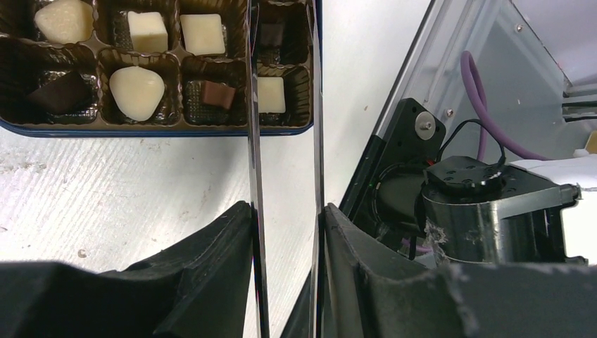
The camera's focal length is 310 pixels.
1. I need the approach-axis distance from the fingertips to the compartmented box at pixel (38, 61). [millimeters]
I'd say 75 millimeters.
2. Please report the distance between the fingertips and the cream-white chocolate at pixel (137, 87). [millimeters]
approx 129 millimeters
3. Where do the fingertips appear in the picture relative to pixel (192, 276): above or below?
In the picture, the fingertips are above pixel (192, 276).
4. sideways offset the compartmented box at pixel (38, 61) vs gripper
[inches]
Estimate: 5.6 inches to the left.
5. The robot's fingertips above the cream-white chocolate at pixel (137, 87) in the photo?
No.
